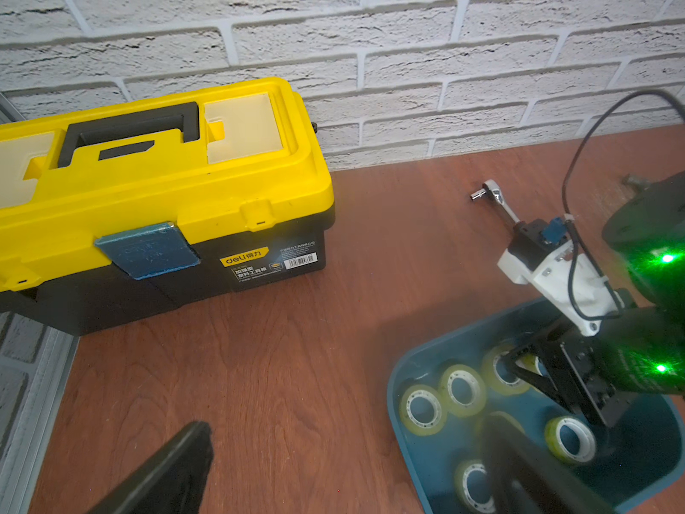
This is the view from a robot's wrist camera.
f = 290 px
[request] Can you tell how far the spot at (430, 145) is from the camera?
[reply] Depth: 53.3 cm.
[request] In this picture, how far from the camera is the spot at (523, 250)?
[reply] Roughly 25.1 cm from the viewpoint.
[request] If I'm looking through this camera, how far away is the spot at (552, 173)?
[reply] Approximately 50.0 cm.
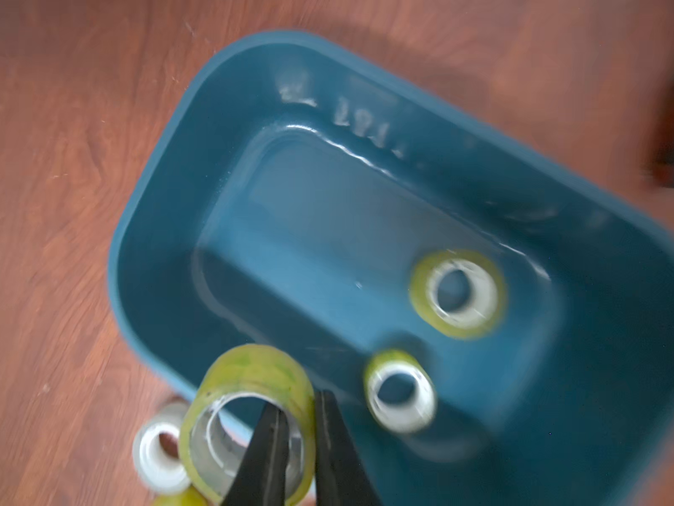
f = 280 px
[request] Can you tell how far the spot at (280, 156) is from the camera?
[reply] Depth: 19.1 cm.
[request] In this picture, how far from the camera is the spot at (432, 448)?
[reply] Roughly 18.9 cm from the viewpoint.
[request] If I'm looking through this camera, how far away is the spot at (470, 62)?
[reply] Approximately 19.6 cm.
